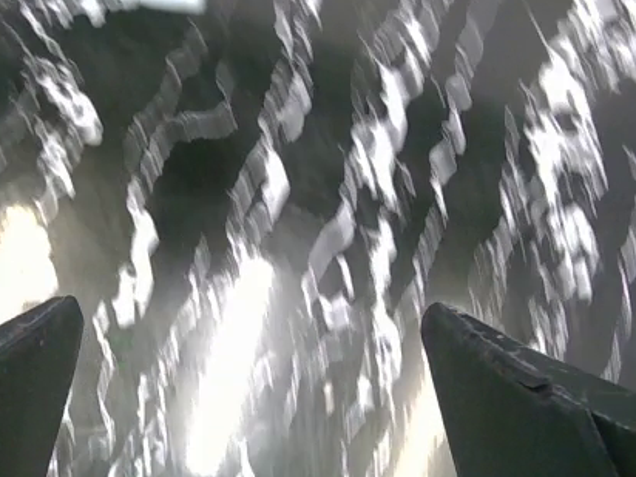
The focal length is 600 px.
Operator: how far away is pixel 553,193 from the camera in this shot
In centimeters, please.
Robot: about 35.9 cm
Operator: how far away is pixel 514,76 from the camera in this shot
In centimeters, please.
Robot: about 34.6 cm
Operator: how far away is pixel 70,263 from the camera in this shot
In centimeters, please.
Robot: about 29.0 cm
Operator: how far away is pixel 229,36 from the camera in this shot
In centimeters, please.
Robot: about 30.1 cm
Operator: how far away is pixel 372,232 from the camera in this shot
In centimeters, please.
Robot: about 33.1 cm
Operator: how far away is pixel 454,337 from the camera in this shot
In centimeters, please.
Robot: about 13.4 cm
